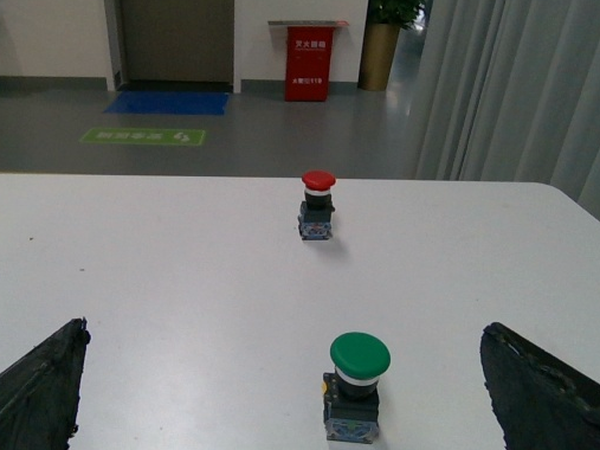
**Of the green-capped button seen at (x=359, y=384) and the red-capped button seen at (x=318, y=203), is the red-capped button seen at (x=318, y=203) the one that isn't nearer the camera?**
Yes

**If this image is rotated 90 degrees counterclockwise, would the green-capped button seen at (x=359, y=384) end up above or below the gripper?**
Above

